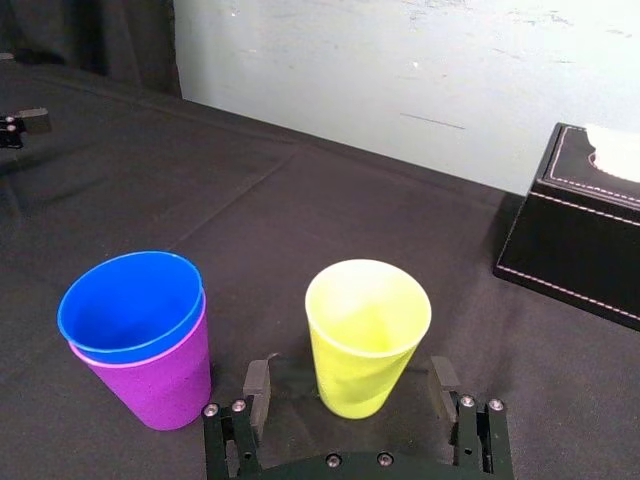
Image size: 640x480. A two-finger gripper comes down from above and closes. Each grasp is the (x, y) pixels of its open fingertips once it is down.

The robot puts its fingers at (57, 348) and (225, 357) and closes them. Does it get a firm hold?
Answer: Yes

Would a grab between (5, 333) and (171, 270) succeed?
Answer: No

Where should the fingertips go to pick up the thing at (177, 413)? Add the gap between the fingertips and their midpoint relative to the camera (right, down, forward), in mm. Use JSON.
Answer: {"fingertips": [[56, 374], [226, 301]], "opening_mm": 85, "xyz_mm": [-90, 46, 202]}

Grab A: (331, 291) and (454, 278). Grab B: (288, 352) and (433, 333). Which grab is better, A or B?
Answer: B

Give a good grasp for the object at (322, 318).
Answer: [[288, 324], [440, 352]]

